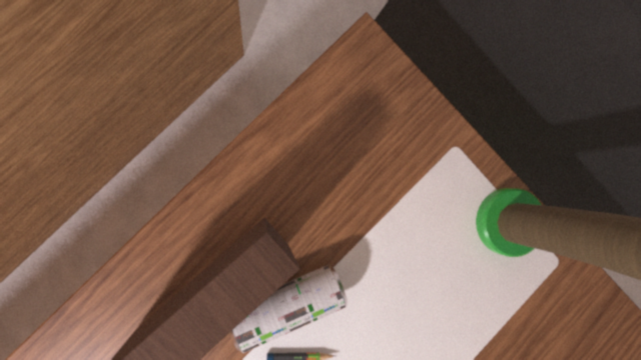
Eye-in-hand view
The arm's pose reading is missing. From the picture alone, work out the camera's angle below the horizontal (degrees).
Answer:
around 81 deg
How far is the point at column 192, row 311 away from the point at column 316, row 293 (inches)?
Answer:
around 6.1 in
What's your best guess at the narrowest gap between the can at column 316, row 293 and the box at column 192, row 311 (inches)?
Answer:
around 0.2 in
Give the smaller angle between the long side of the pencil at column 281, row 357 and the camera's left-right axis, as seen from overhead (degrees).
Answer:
around 3 deg
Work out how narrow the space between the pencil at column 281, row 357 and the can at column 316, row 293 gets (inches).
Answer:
around 1.0 in
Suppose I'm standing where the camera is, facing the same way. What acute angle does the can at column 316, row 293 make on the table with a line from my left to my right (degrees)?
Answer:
around 21 deg
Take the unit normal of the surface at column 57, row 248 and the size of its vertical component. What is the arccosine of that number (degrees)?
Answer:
around 0 deg
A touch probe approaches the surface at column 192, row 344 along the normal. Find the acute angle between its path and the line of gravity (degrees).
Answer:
around 0 deg
